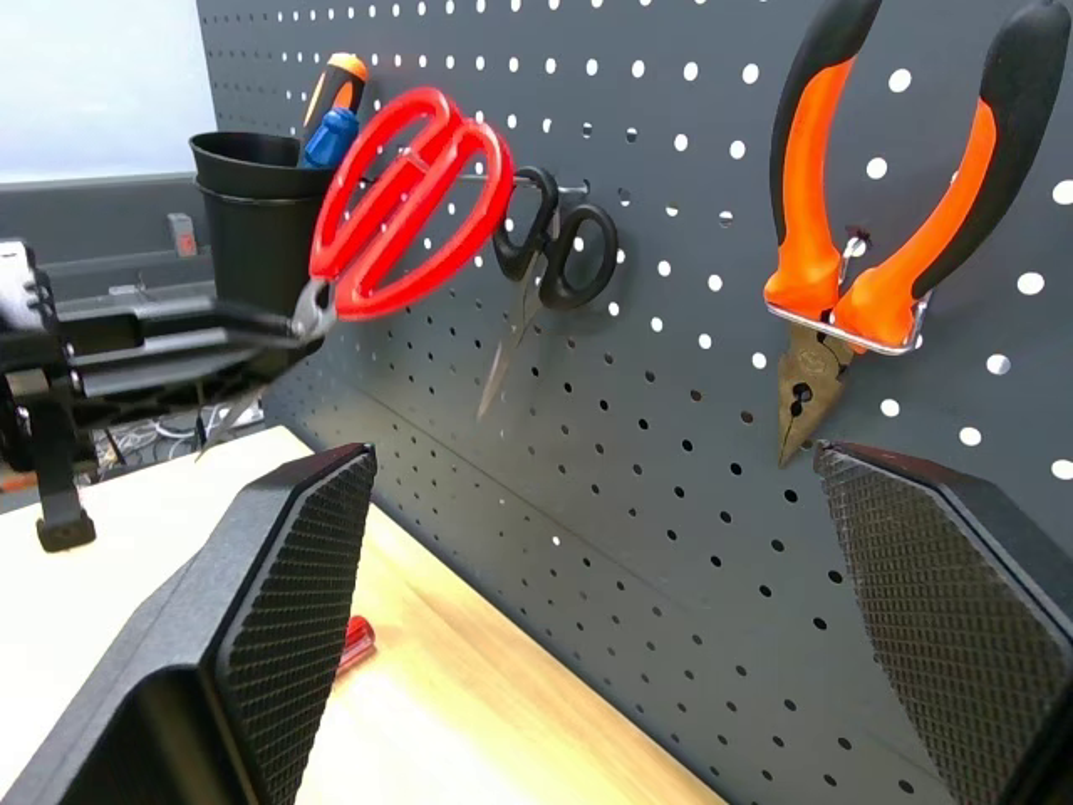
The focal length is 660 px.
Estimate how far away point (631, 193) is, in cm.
25.8
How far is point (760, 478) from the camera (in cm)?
25.0
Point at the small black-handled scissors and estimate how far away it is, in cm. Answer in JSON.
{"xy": [549, 238], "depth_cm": 28.6}
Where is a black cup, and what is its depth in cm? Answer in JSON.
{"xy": [262, 200], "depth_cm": 34.2}
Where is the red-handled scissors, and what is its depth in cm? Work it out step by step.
Pixel: (356, 250)
Opposite edges: (334, 321), (469, 119)
Apparent size = sqrt((469 - 334)^2 + (321 - 119)^2) = 243 px
True size: about 8.3 cm
Depth = focal length * true size / apparent size = 660 * 8.3 / 243 = 22.5 cm
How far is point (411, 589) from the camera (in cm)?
45.8
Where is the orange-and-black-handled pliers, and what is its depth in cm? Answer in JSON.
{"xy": [874, 317], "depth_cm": 18.6}
